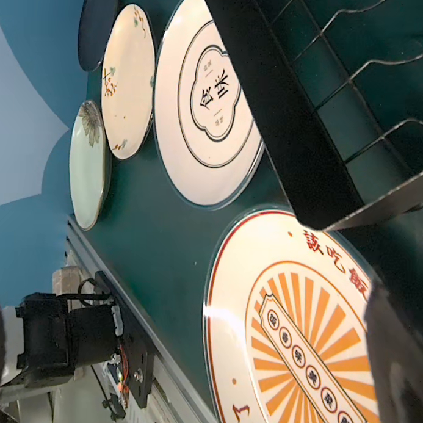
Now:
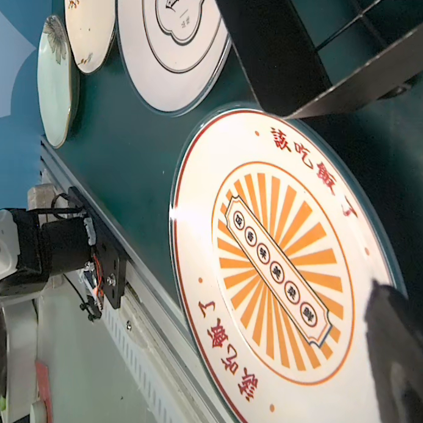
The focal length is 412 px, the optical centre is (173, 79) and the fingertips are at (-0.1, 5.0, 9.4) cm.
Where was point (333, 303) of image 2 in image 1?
[371, 414]
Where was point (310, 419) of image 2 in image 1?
out of view
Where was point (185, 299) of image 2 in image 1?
[218, 402]
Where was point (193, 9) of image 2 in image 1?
[227, 109]
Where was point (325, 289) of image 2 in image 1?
[361, 397]
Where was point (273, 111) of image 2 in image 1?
[311, 222]
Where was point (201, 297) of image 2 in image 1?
[235, 400]
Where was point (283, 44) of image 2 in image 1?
[318, 161]
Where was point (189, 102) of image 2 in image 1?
[223, 199]
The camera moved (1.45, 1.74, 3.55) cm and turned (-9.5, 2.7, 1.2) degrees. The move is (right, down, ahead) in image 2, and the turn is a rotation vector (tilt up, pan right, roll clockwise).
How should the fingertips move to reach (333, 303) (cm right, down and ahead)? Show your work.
Match in image 1: (371, 414)
Lens distortion: small
Corrected for the turn = (371, 414) rotated by (9.5, -2.7, -1.2) degrees = (334, 305)
Parallax in y = 305 − 303 = 2 px, too small to triangulate
Depth ≈ 22.6 cm
Right of the camera ≈ 8.8 cm
Down from the camera ≈ 11.5 cm
Offset = (right, down, depth) − fingertips = (8.8, 11.5, 22.6) − (-0.1, 5.0, 9.4) = (8.9, 6.5, 13.2) cm
Between the fingers? no
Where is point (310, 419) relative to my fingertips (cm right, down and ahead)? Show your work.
Match in image 1: out of view, so can't triangulate
Depth ≈ 23.4 cm
Right of the camera ≈ 7.7 cm
Down from the camera ≈ 18.1 cm
Offset = (right, down, depth) − fingertips = (7.7, 18.1, 23.4) − (-0.1, 5.0, 9.4) = (7.8, 13.1, 14.0) cm
Between the fingers? no
